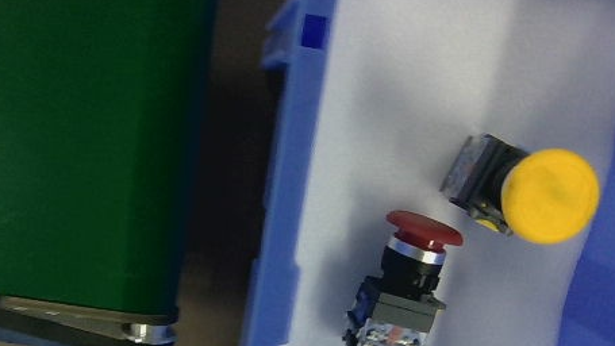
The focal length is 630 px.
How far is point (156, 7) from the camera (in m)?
0.27
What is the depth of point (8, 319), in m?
0.30
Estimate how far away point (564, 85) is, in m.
0.32
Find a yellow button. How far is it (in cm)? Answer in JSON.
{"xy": [550, 193], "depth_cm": 25.2}
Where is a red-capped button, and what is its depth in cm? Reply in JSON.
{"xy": [421, 231], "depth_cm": 28.9}
